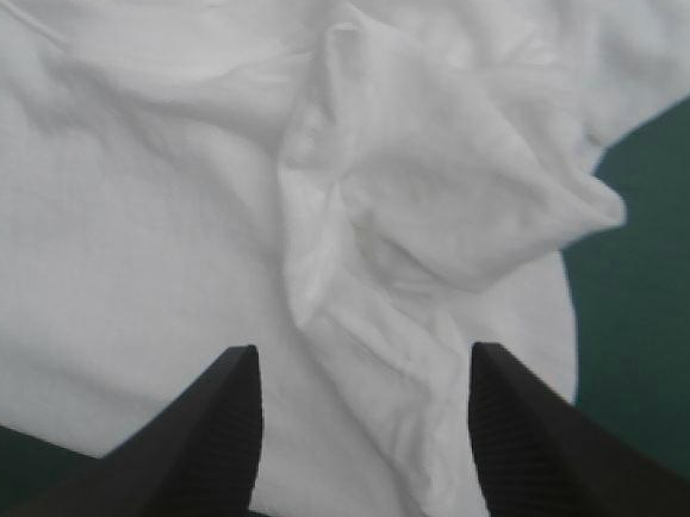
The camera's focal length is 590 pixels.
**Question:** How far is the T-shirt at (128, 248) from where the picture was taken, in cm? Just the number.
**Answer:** 25.6

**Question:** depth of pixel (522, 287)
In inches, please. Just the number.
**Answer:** 9.1

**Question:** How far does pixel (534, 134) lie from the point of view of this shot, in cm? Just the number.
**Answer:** 20.6

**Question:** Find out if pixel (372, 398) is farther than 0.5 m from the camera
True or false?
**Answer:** False

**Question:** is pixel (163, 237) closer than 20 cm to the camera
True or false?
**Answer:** False

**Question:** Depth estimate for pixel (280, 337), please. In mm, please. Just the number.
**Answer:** 254

